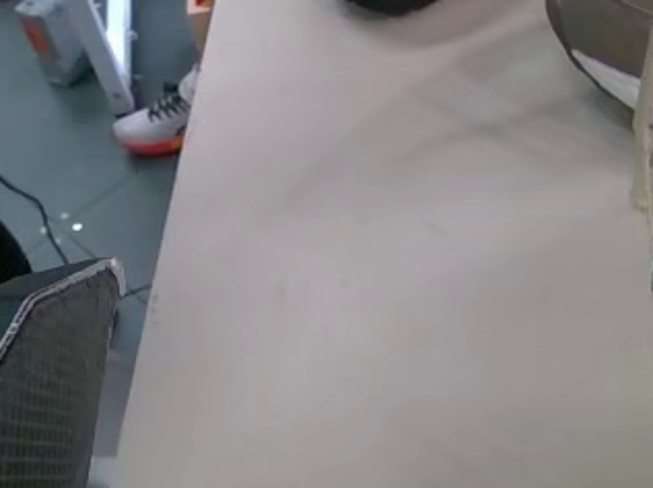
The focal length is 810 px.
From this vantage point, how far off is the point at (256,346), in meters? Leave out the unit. 0.304
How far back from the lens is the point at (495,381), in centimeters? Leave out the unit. 28.0
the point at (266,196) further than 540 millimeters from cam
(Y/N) N
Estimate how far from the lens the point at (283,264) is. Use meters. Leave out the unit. 0.329
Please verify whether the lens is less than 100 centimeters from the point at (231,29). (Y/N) Y
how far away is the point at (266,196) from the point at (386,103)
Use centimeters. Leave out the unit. 7.6
